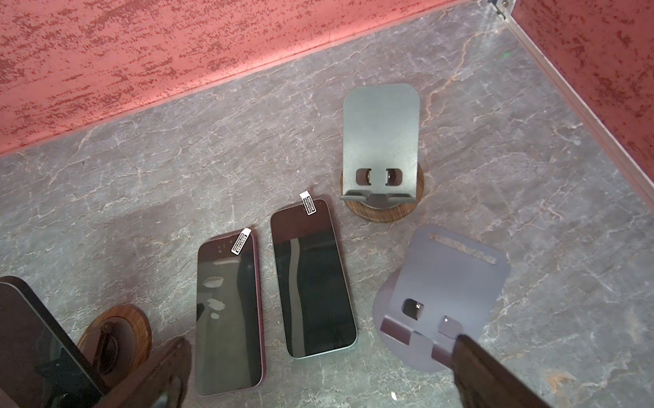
depth from camera for pixel (244, 36)
A rough figure will do.

0.41 m

Is the purple stand at pixel (446, 295) less than 0.1 m away from where the picture was taken? (yes/no)

no

How far off is pixel (15, 222) from whoever took this picture? A rough figure will do.

0.39 m

What's the depth to the wood-base stand at pixel (116, 331)? A rough figure will do.

0.29 m

Of the two, pixel (262, 92) and pixel (503, 405), which one is farther back?

pixel (262, 92)

